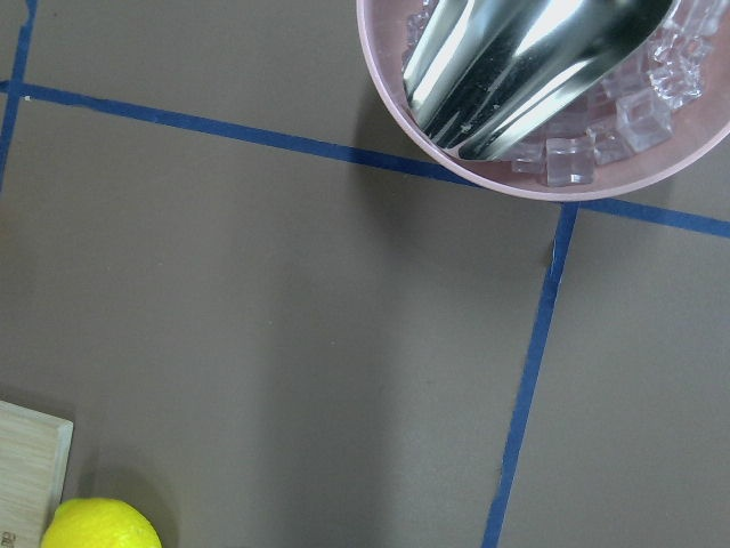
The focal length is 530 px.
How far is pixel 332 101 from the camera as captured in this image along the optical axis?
1.181 ft

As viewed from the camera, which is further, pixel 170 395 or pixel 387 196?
pixel 170 395

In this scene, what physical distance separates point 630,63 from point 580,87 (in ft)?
0.164

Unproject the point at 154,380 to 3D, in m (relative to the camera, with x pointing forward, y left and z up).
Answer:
(0.382, 0.153, -0.079)

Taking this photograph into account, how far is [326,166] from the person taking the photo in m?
0.362

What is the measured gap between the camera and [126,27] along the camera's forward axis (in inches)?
14.80

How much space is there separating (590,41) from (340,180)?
0.561 feet

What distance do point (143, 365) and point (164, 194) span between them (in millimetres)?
125

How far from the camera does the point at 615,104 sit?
29.2 cm

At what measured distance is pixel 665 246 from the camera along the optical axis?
0.337 m

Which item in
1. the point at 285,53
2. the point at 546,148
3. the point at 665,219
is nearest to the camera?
the point at 546,148

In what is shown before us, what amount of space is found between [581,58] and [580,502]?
27.5cm

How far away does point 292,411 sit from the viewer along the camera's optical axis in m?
0.371

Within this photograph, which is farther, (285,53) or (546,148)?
(285,53)

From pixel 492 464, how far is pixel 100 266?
12.19 inches

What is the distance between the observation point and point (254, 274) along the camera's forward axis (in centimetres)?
37.1

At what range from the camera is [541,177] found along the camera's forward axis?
30.3cm

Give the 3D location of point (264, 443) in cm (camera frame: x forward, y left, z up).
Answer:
(37.4, 7.3, -12.1)

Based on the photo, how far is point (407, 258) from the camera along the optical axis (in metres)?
0.358

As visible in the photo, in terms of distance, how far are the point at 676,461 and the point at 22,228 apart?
48.5 centimetres

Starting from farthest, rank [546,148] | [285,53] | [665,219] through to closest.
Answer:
[285,53] → [665,219] → [546,148]

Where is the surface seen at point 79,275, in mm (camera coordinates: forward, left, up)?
(386, 210, -3)

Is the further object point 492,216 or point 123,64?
point 123,64
